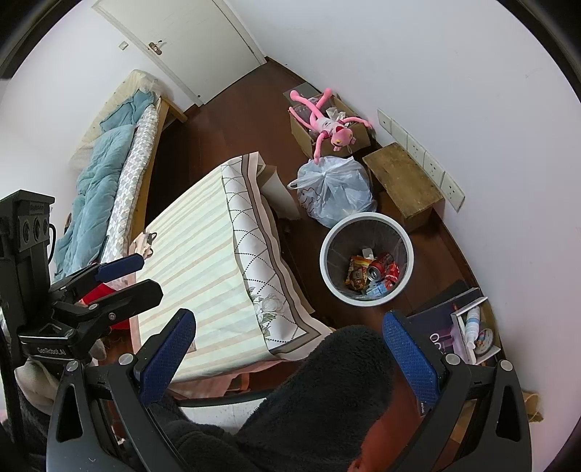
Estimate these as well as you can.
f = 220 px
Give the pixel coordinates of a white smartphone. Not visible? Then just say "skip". skip
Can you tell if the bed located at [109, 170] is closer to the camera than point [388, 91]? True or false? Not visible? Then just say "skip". False
